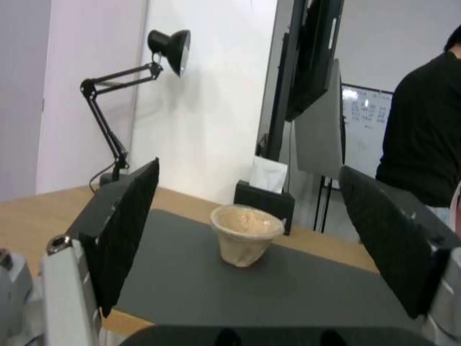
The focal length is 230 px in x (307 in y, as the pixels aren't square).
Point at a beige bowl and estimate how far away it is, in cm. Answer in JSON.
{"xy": [240, 240], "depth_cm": 43.9}
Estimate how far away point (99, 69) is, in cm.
96.7
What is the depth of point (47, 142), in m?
1.01
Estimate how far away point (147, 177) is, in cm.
11.5
